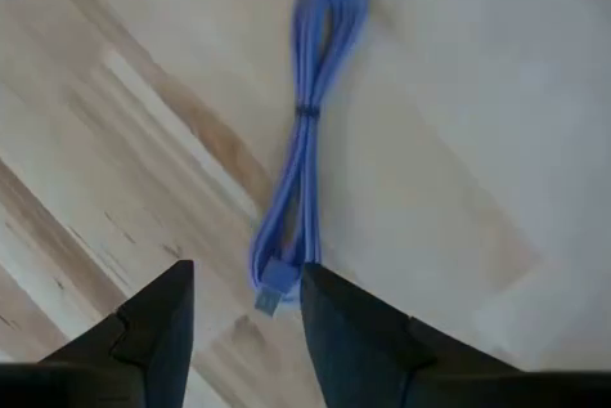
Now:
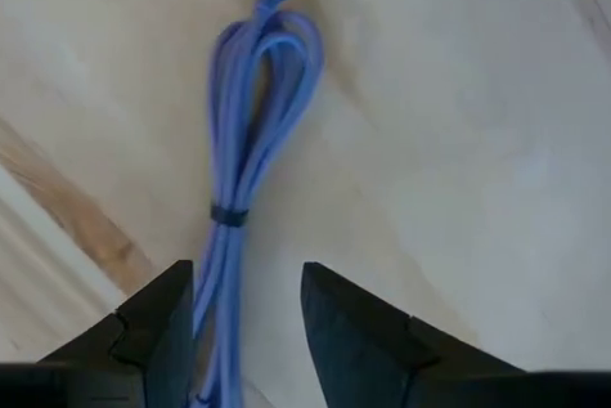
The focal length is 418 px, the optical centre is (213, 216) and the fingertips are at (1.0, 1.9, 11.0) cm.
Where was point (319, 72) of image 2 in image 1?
[365, 16]
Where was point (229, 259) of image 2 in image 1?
[309, 143]
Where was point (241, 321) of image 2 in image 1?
[317, 194]
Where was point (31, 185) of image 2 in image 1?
[173, 105]
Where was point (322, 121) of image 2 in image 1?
[371, 48]
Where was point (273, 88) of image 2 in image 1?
[336, 26]
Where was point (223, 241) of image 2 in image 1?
[304, 130]
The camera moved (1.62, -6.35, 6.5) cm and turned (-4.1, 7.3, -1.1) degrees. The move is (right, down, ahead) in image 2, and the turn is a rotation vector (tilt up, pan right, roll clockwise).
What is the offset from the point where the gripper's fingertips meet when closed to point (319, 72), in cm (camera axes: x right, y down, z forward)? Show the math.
In image 1: (365, 16)
Lens distortion: small
Corrected for the turn = (365, 16) rotated by (4.1, -7.3, 1.1) degrees = (315, -11)
Shift in y = -11 - 72 = -83 px
Pixels from centre = -11 - 216 = -227 px
Depth = (focal length * move down - pixels from centre * move ahead) / shift = (418 * (-6.35) - (-227) * 6.5) / (-83) = (-2654.3 - (-1475.5)) / (-83) = -1178.8 / (-83) = 14.2 cm
Right of the camera = (x - centre x) * depth / focal length = (319 - 213) * 14.2 / 418 = 3.6 cm
Down from the camera = (y - centre y) * depth / focal length = (72 - 216) * 14.2 / 418 = -4.9 cm
Offset = (right, down, depth) - fingertips = (3.6, -4.9, 14.2) - (1.0, 1.9, 11.0) = (2.6, -6.8, 3.2) cm
Would the fingertips close on that exact spot? no
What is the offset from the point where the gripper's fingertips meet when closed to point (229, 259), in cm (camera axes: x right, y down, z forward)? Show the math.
In image 1: (309, 143)
Lens distortion: small
Corrected for the turn = (309, 143) rotated by (4.1, -7.3, 1.1) degrees = (257, 115)
Shift in y = 115 - 259 = -144 px
Pixels from centre = 115 - 216 = -101 px
Depth = (focal length * move down - pixels from centre * move ahead) / shift = (418 * (-6.35) - (-101) * 6.5) / (-144) = (-2654.3 - (-656.5)) / (-144) = -1997.8 / (-144) = 13.9 cm
Right of the camera = (x - centre x) * depth / focal length = (229 - 213) * 13.9 / 418 = 0.5 cm
Down from the camera = (y - centre y) * depth / focal length = (259 - 216) * 13.9 / 418 = 1.4 cm
Offset = (right, down, depth) - fingertips = (0.5, 1.4, 13.9) - (1.0, 1.9, 11.0) = (-0.5, -0.5, 2.9) cm
Would the fingertips close on that exact spot? no
